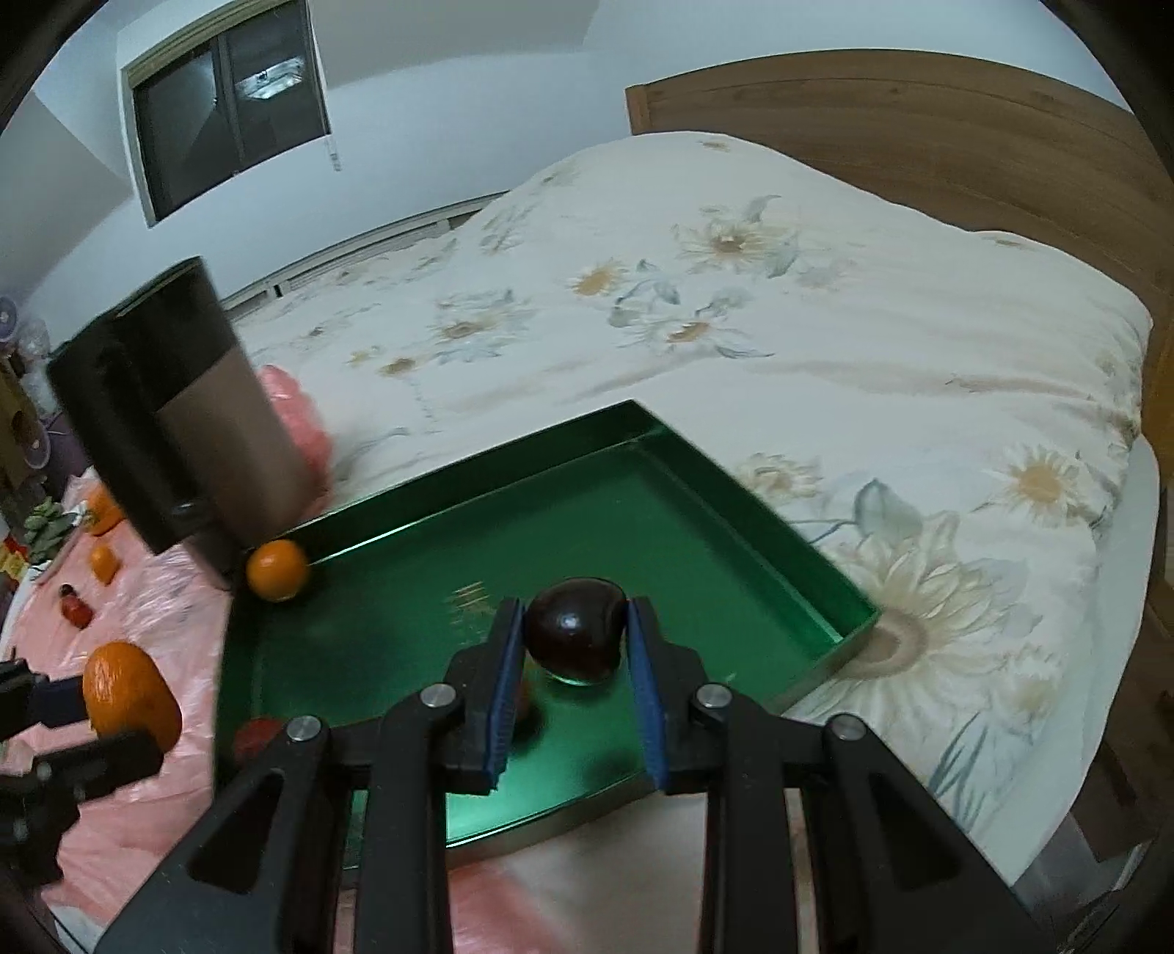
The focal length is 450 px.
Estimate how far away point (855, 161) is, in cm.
62.3
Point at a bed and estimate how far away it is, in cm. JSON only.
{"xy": [808, 294], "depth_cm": 41.7}
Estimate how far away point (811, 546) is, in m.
0.185
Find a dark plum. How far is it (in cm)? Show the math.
Pixel: (577, 637)
Edge pixels: (524, 622), (623, 638)
Size in pixels = sqrt((623 - 524)^2 + (638 - 622)^2) = 100 px
Physical size: about 2.5 cm
Distance = focal length * physical size / size in pixels = 450 * 2.5 / 100 = 11.2 cm
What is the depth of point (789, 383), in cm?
33.0
